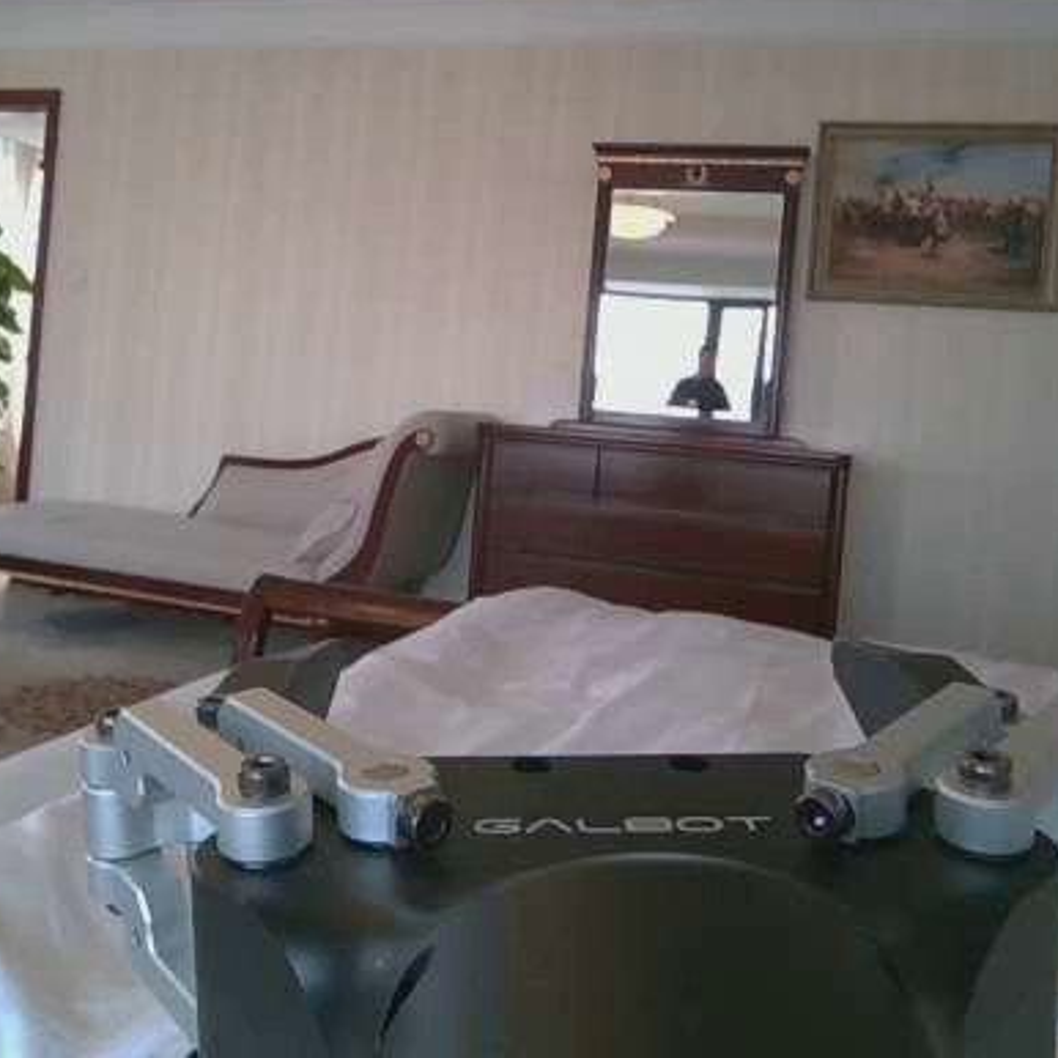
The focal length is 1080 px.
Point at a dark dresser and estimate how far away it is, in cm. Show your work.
Position in the image: (664, 522)
Edges: (479, 508), (842, 541)
Size in pixels = √((842 − 479)² + (541 − 508)²) = 364 px
Physical size ≈ 110.4 cm
Depth = focal length × physical size ÷ size in pixels = 1080 × 110.4 ÷ 364 = 327.6 cm
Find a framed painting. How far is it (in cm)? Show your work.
Position in the image: (930, 215)
Edges: (936, 302), (946, 124)
Size in pixels = √((946 − 936)² + (302 − 124)²) = 178 px
Physical size ≈ 57.4 cm
Depth = focal length × physical size ÷ size in pixels = 1080 × 57.4 ÷ 178 = 348.3 cm
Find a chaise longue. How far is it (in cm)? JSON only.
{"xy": [371, 511], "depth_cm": 323.6}
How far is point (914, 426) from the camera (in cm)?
349.3
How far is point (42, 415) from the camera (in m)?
4.337
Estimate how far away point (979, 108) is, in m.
3.447
